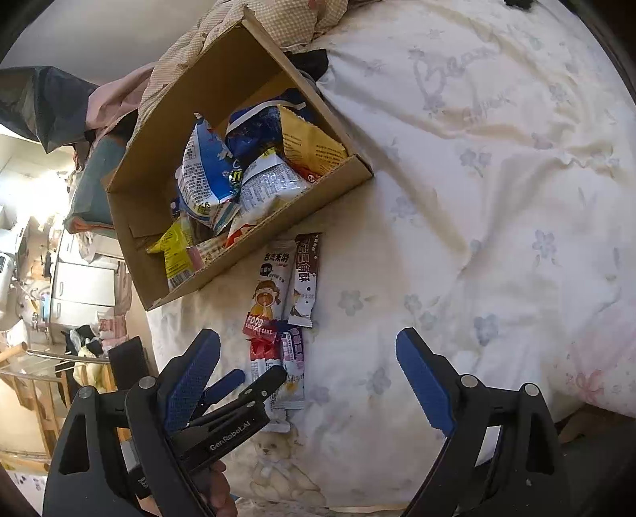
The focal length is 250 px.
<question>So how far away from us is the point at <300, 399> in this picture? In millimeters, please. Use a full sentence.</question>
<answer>The point at <300, 399> has a depth from the camera of 202 millimeters.</answer>
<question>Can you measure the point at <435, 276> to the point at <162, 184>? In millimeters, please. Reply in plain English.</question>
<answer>Straight-line distance, the point at <435, 276> to the point at <162, 184>: 380 millimeters.</answer>
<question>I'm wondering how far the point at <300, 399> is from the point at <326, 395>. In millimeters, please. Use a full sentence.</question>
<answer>In the real scene, the point at <326, 395> and the point at <300, 399> are separated by 29 millimeters, point to point.</answer>
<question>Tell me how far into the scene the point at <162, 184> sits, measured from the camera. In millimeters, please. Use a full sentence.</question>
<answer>In camera coordinates, the point at <162, 184> has a depth of 314 millimeters.</answer>
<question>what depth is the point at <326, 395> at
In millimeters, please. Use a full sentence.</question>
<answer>From where the picture was taken, the point at <326, 395> is about 191 millimeters away.</answer>
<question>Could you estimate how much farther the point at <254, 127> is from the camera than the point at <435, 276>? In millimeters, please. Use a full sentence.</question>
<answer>With the point at <435, 276> set to zero depth, the point at <254, 127> sits at 55 millimeters.</answer>
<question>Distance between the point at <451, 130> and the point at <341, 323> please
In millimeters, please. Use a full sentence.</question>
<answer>The segment joining the point at <451, 130> and the point at <341, 323> has a length of 196 millimeters.</answer>
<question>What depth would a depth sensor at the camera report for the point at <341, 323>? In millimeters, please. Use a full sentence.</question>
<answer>Looking through the camera, the point at <341, 323> is about 201 millimeters away.</answer>
